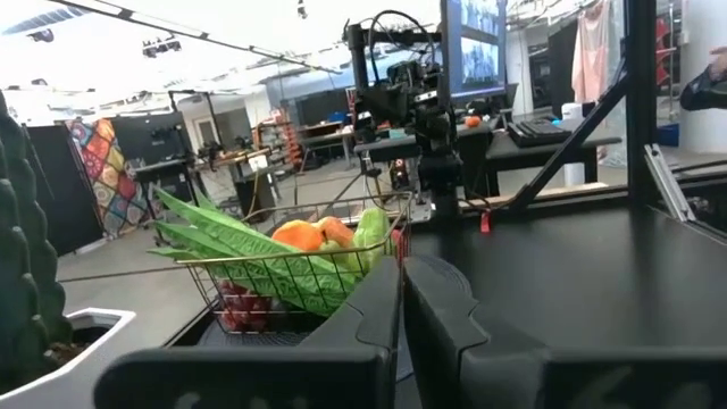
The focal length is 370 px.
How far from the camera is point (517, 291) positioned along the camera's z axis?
0.396 meters

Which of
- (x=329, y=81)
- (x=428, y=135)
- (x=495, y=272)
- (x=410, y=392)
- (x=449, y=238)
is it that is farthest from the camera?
(x=329, y=81)

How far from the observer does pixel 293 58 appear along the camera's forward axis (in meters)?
4.926

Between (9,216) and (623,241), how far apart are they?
22.83 inches

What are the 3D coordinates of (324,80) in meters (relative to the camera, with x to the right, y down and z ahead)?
(-0.565, -1.702, 4.893)

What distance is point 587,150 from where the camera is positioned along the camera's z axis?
0.699 m

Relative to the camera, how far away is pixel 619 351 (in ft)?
0.115

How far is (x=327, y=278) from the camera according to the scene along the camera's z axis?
0.427m

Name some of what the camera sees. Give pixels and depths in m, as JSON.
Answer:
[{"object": "basket", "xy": [298, 273], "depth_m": 0.427}]

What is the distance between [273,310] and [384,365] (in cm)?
44.9

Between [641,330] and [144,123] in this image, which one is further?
[144,123]

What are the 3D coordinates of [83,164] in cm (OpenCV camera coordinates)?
(-302.5, -46.7, 388.6)

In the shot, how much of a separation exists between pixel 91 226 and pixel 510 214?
4747 millimetres

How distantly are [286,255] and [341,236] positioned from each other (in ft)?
0.286

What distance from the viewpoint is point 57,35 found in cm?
381.7

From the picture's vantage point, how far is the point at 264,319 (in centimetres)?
46.1

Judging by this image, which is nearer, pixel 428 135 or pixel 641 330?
pixel 641 330

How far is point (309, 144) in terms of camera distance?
4649mm
